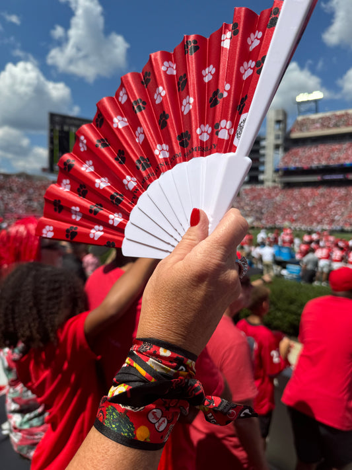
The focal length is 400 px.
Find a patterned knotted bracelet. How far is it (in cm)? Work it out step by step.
Position in the image: (158, 396)
Opposite edges: (98, 408), (251, 408)
Apparent size = 251 − 98 = 153 px
Real size ≈ 13.0 cm
Depth = focal length × real size / apparent size = 400 × 13.0 / 153 = 34.0 cm
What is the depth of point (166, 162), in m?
0.492
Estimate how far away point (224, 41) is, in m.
0.442
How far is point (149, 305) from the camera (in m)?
0.352
